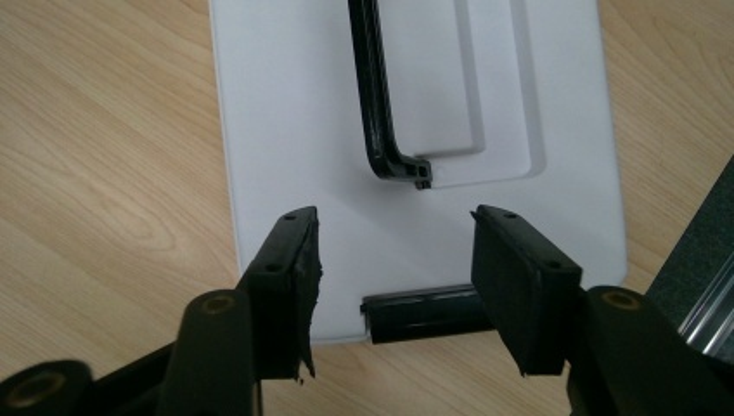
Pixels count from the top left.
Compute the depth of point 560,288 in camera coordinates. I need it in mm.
approx. 70 mm
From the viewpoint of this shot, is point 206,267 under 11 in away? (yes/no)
yes
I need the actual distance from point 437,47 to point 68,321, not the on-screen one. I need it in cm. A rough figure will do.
approx. 24 cm
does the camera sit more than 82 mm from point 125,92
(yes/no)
yes
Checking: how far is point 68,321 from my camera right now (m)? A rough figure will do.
approx. 0.20 m
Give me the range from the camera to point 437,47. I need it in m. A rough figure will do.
approx. 0.19 m
